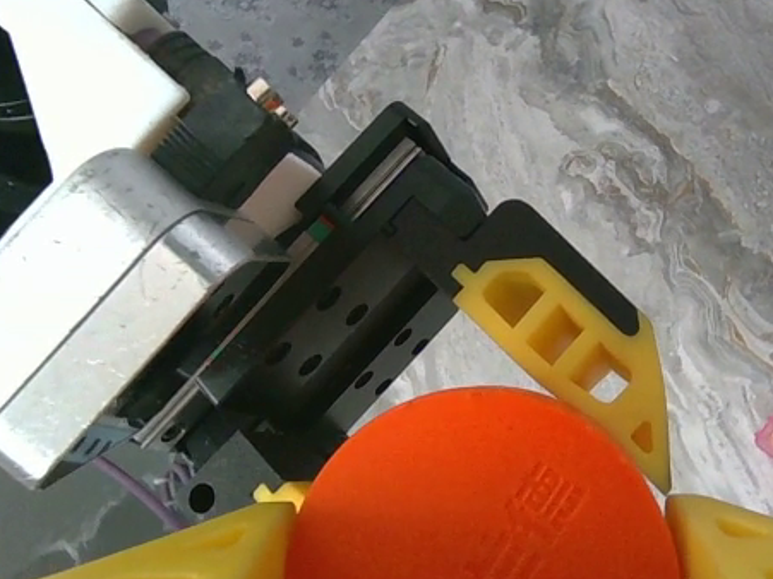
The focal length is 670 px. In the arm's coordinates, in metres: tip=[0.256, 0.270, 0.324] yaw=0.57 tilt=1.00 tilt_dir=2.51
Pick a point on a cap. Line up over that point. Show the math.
Cap: at (485, 535)
Where the gripper would land: (481, 533)
Offset right in the image: about 0.008 m
Offset up in the image: about -0.001 m
Image right, in the arm's axes = (cos(yaw), sin(yaw)) = (cos(0.57), sin(0.57)) = (0.842, 0.540)
Image up, in the arm's axes = (-sin(yaw), cos(yaw)) = (-0.540, 0.842)
Move = offset right * image right + offset up * image up = 0.008 * (0.842, 0.540) + (-0.001) * (-0.540, 0.842) = (0.007, 0.003) m
Goal = tip + move = (0.256, 0.270) + (0.007, 0.003) = (0.263, 0.273) m
Distance to move = sqrt(0.007^2 + 0.003^2) = 0.008 m
Lined up before moving (within 0.02 m)? 0.008 < 0.02, so yes
